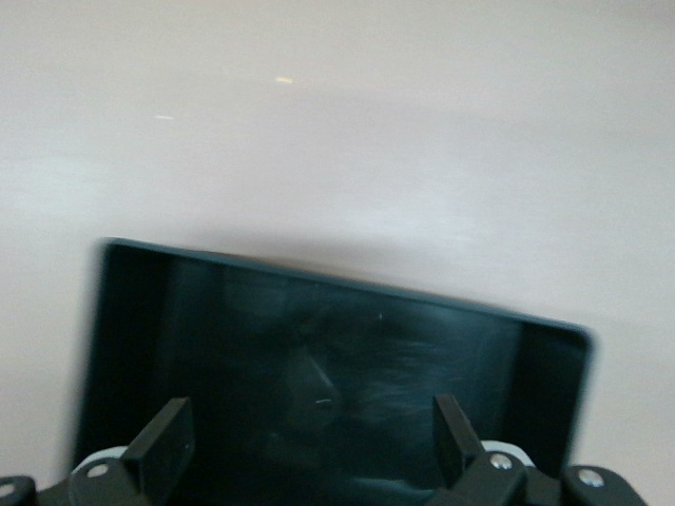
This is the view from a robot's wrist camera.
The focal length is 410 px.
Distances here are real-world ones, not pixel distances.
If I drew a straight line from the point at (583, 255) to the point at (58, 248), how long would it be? ~46.0cm.
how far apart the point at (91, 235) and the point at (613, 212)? ~45.2cm.
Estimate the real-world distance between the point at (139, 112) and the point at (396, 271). ~26.6cm.
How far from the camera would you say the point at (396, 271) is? ~34.9cm.
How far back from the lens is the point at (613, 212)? ~33.5cm.
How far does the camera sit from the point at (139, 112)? ~35.9cm.
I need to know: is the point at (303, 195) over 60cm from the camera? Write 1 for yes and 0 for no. 0
